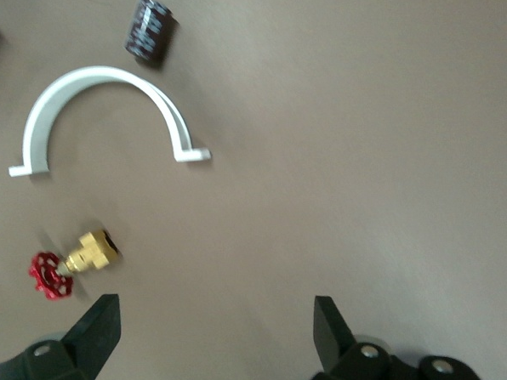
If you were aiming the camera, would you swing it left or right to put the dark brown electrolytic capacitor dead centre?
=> left
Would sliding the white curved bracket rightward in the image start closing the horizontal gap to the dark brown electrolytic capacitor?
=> yes
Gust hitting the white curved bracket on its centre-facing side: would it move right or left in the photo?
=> left
